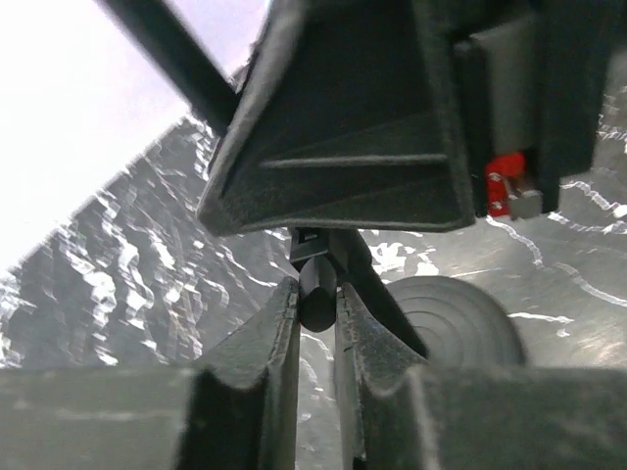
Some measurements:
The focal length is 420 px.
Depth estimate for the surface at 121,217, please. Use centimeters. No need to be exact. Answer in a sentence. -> The surface at 121,217 appears at a camera distance of 52 cm.
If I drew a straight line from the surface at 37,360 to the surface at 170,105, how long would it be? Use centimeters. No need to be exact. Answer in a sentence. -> Measured in 3D, the distance from the surface at 37,360 to the surface at 170,105 is 37 cm.
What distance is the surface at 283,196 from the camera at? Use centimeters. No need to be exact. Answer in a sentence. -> Measured from the camera, the surface at 283,196 is 12 cm away.
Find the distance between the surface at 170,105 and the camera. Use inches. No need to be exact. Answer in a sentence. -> The depth of the surface at 170,105 is 24 in.
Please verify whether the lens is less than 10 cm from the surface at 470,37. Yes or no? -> yes
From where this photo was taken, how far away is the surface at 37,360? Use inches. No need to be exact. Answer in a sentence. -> The surface at 37,360 is at a depth of 17 in.
